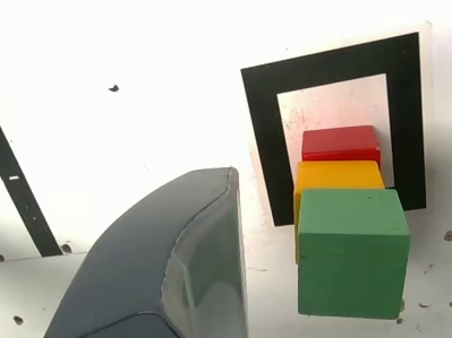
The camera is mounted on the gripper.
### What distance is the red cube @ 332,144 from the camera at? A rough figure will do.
24 centimeters or so.

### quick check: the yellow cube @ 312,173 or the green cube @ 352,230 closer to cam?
Closer: the green cube

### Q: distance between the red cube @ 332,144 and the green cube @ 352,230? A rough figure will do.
They're about 9 centimeters apart.

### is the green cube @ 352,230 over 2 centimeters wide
Yes.

